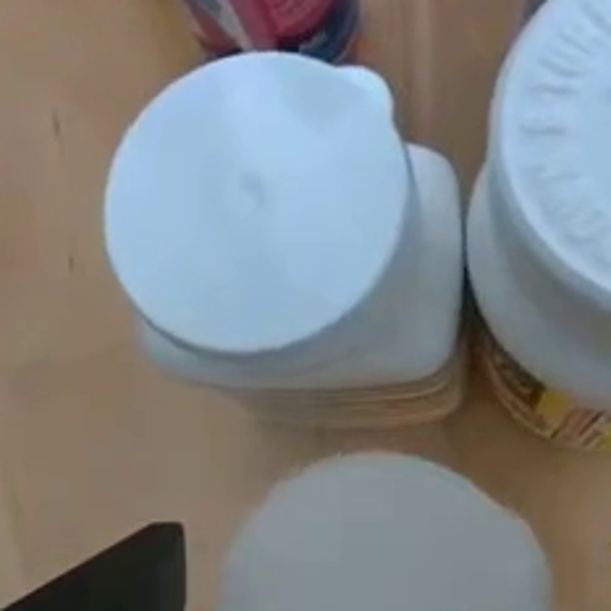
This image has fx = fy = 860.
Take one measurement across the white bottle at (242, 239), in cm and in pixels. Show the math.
Actual size ≈ 4.7 cm
Edge pixels: (108, 239), (460, 239)
Apparent size = 460 - 108 = 352 px
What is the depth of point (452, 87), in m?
0.19
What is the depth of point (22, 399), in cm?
19.9
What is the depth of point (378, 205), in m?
0.10
